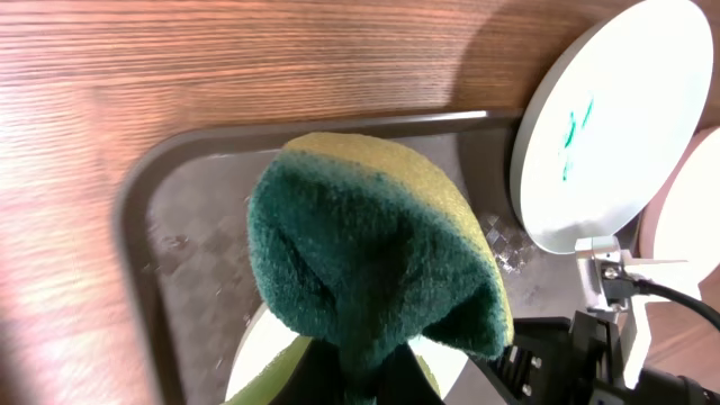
Operator: With the gripper opened to 65 mm, will the sponge fit between the fingers? True or false?
Robot: True
Operator: Compute the depth of the sponge in camera coordinates. Use mm. Number only.
Robot: 73
